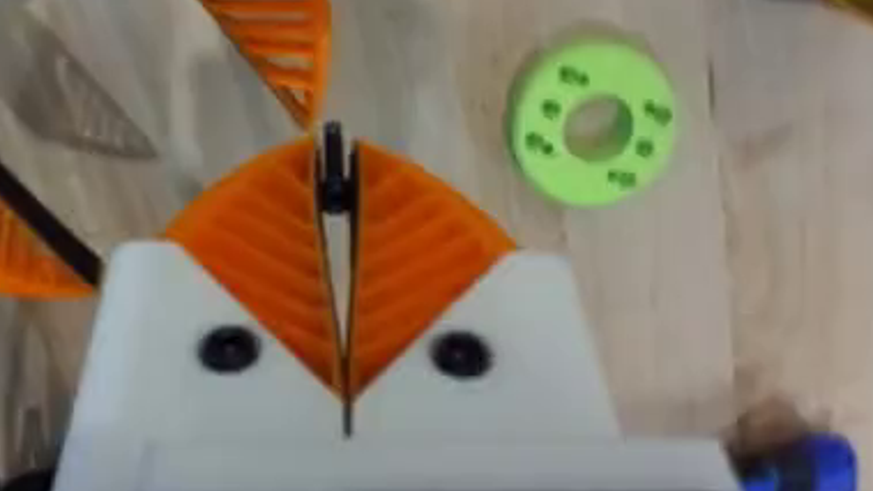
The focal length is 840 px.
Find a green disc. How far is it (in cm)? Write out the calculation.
Position in the image: (586, 167)
Edge pixels: (510, 123), (676, 123)
Size in the image = 676 - 510 = 166 px
Physical size ≈ 8.9 cm
Distance from the camera = focal length · physical size / size in the image = 840 · 8.9 / 166 = 45.0 cm
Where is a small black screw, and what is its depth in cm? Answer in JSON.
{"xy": [229, 351], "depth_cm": 14.0}
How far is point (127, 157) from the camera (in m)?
0.446
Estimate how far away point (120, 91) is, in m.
0.434
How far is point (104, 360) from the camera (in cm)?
13.7
